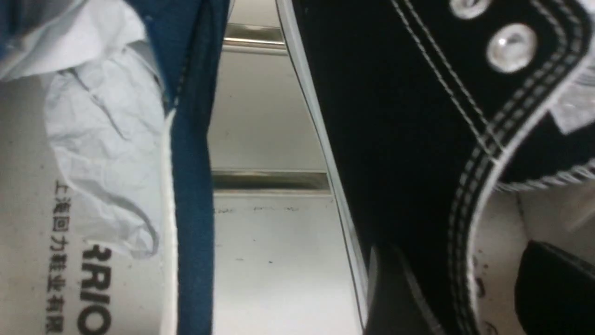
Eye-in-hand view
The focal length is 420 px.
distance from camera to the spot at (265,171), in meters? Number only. 0.247
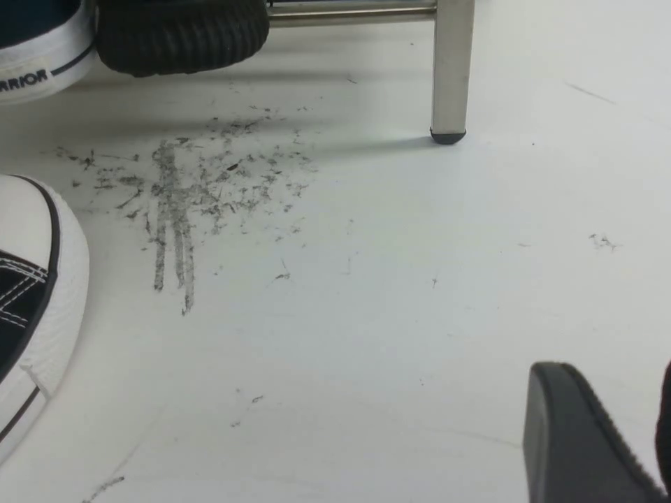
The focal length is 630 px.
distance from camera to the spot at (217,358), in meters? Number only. 0.279
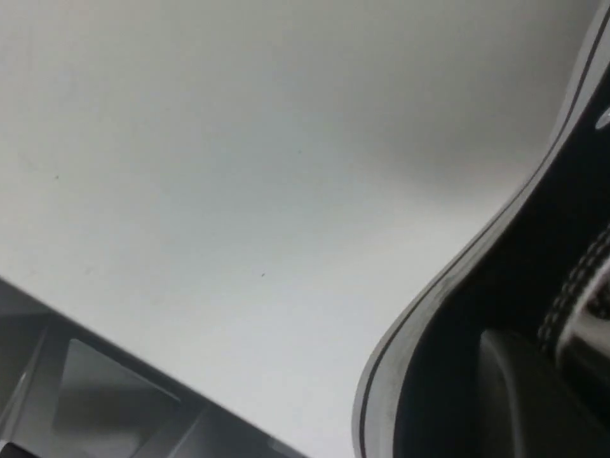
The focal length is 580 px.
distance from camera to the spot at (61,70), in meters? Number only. 0.250
